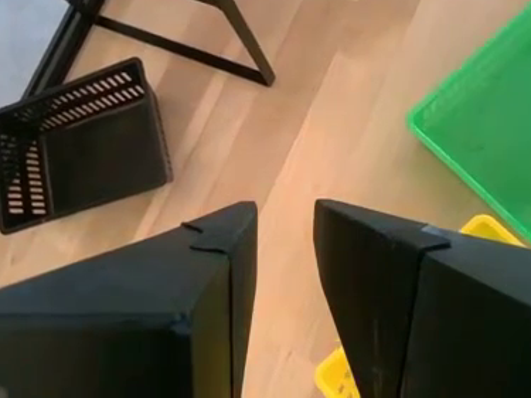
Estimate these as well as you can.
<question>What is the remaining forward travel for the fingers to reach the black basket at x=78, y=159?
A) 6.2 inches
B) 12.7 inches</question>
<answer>B</answer>
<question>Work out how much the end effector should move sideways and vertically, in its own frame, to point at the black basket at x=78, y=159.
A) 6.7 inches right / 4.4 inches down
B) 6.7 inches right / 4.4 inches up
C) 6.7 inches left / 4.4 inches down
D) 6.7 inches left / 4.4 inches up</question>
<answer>C</answer>
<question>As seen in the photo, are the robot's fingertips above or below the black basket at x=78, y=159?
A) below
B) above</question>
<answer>A</answer>
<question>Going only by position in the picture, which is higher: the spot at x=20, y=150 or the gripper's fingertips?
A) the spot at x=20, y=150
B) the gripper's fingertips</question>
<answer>A</answer>
